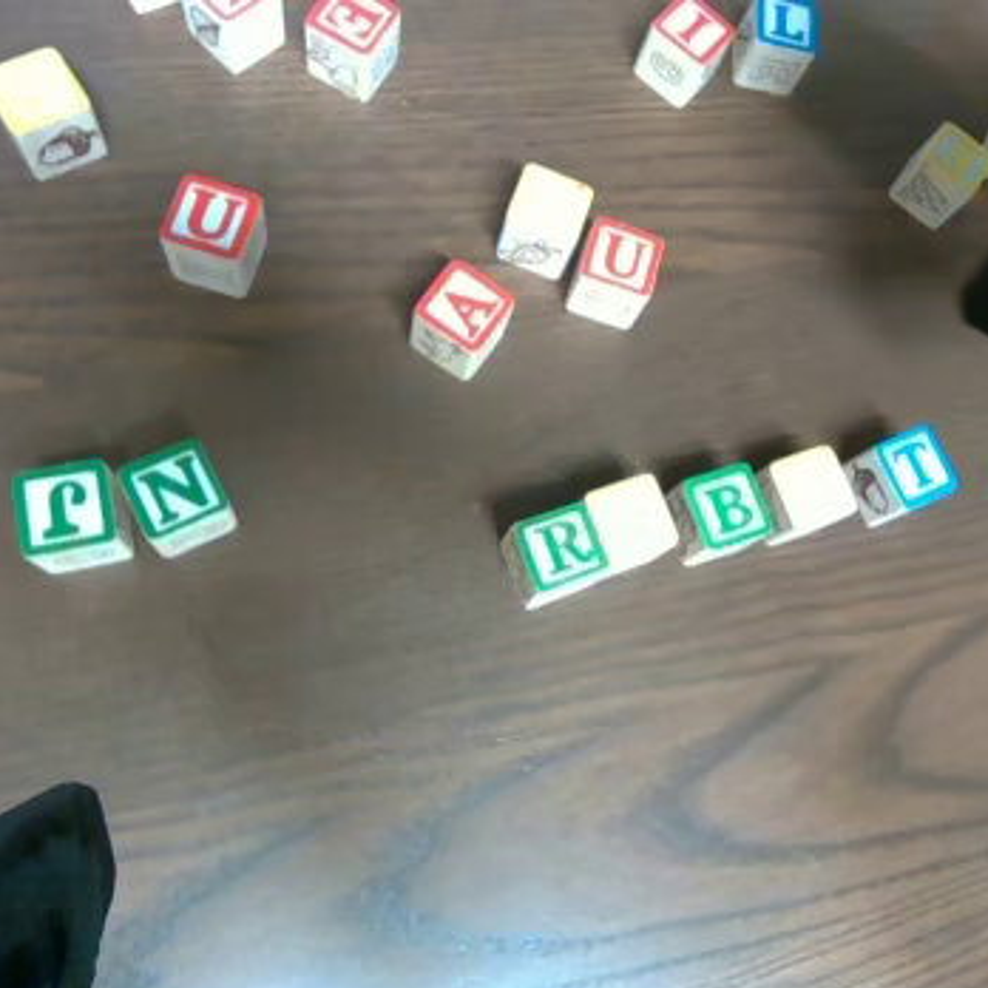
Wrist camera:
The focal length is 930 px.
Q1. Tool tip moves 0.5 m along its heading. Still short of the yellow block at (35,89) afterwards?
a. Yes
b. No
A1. b.

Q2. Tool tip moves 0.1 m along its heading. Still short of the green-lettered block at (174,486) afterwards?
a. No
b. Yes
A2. b.

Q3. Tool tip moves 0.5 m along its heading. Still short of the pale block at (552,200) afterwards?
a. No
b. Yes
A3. a.

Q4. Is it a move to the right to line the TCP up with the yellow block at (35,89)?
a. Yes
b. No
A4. b.

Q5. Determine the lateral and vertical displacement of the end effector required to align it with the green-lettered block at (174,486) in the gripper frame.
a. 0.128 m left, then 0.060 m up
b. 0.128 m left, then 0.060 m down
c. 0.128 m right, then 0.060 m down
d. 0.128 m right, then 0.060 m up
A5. b.

